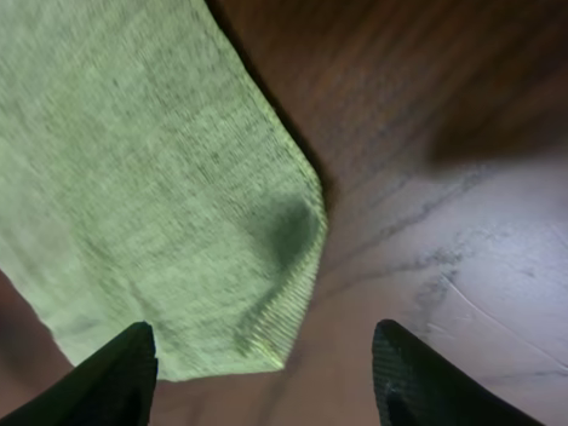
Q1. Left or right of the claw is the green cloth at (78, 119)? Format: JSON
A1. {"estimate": "left"}

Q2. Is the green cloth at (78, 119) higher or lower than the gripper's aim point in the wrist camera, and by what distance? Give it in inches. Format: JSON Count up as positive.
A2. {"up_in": 1.3}

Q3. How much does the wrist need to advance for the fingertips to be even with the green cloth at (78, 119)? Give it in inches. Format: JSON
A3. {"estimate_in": 4.2}

